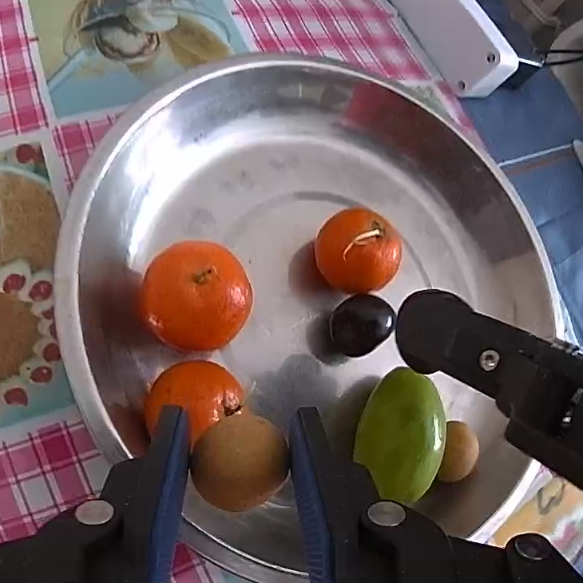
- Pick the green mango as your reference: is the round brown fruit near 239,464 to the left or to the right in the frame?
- left
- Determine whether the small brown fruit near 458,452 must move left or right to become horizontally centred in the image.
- left
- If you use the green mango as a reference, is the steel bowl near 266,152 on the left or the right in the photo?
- left
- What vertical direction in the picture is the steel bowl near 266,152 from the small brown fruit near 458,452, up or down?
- up
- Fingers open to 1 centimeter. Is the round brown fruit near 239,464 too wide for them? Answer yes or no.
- yes
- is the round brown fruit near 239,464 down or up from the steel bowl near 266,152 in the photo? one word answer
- down
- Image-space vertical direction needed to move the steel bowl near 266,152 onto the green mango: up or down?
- down
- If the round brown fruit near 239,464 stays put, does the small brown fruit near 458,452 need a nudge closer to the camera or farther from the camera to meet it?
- closer
